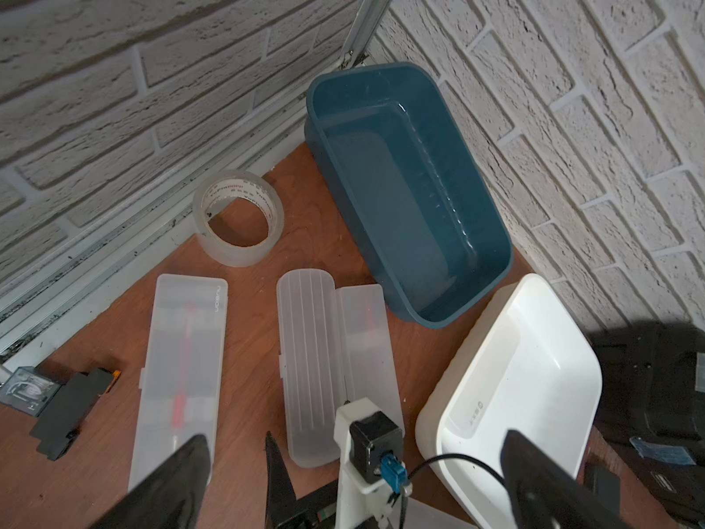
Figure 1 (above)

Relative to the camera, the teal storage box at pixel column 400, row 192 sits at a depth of 50.2 centimeters.
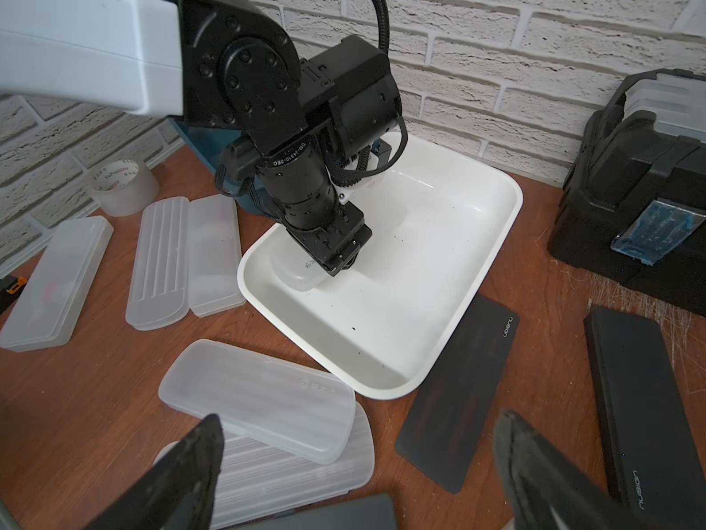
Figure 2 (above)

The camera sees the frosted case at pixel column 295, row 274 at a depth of 38.9 centimeters.
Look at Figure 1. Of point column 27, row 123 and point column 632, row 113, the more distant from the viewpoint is point column 632, row 113.
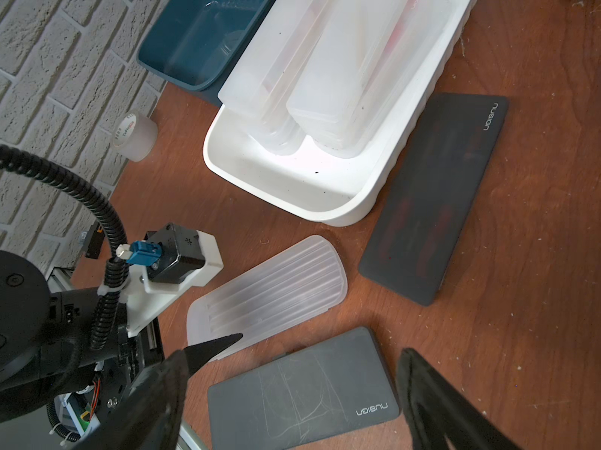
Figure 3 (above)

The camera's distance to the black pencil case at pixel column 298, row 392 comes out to 23.6 centimeters.
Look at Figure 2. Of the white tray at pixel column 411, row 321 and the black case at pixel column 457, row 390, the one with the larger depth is the white tray.
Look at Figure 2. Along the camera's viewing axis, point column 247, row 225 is 49.5 centimeters out.
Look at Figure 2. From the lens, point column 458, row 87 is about 51.2 centimeters away.
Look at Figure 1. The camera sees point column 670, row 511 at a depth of 60.7 centimeters.
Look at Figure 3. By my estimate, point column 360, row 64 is 25.4 centimeters from the camera.
